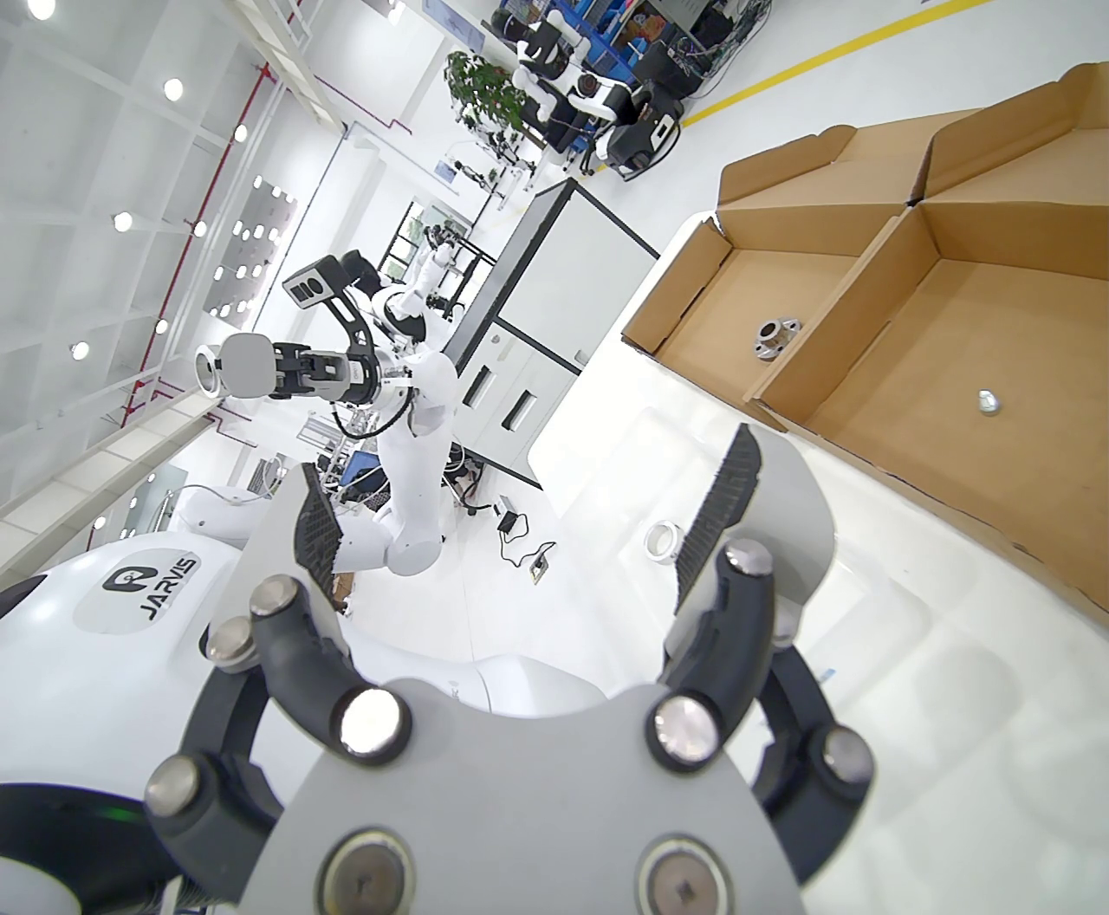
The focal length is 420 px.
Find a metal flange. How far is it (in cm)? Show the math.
Position in the image: (775, 334)
Edges: (757, 356), (787, 320)
Size in the image = sqrt((787 - 757)^2 + (356 - 320)^2) = 47 px
Real size: about 5.0 cm
Depth = focal length * real size / size in the image = 420 * 5.0 / 47 = 44.7 cm
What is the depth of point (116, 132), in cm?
295.0
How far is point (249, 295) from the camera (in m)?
4.729
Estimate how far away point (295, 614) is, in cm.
7.1
